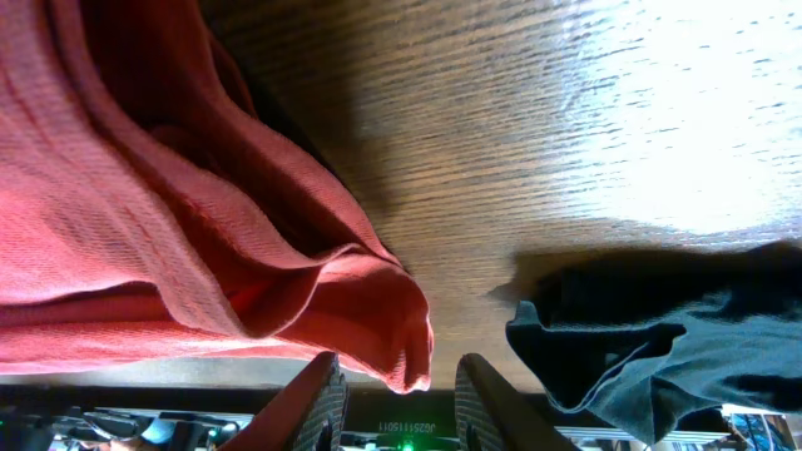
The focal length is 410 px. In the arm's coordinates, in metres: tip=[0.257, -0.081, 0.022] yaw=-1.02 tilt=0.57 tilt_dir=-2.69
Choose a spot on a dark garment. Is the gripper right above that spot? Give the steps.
Dark garment: pixel (649, 342)
Where the gripper would land: (405, 248)
Gap right in the image ≈ 0.085 m
Gap up in the image ≈ -0.041 m
Image right, in the arm's axes = (cos(yaw), sin(yaw)) = (cos(-1.02), sin(-1.02)) = (0.523, -0.852)
Image up, in the arm's axes = (-sin(yaw), cos(yaw)) = (0.852, 0.523)
Move = gap right × image right + gap up × image up = 0.085 × (0.523, -0.852) + (-0.041) × (0.852, 0.523) = (0.010, -0.094) m
New position = tip + move = (0.257, -0.081) + (0.010, -0.094) = (0.267, -0.175) m
Distance to move = √(0.010² + (-0.094)²) = 0.095 m
Lined up (within 0.02 m)? 0.095 ≥ 0.02, so no
